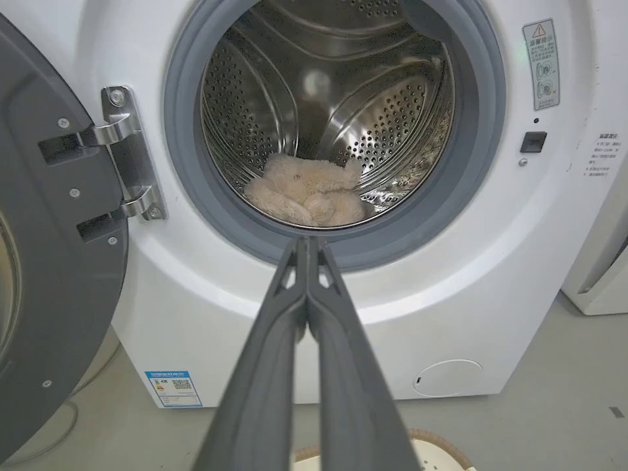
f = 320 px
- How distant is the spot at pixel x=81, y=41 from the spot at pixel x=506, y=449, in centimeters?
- ~78.4 centimeters
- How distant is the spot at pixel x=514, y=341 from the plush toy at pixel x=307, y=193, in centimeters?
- ~39.4 centimeters
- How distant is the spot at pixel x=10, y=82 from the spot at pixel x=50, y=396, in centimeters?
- ~29.4 centimeters
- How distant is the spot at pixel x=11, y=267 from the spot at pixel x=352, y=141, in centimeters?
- ~63.4 centimeters
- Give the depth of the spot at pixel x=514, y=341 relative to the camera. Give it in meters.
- Depth: 0.492 meters.
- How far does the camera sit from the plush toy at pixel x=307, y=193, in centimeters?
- About 51.4 centimeters from the camera.
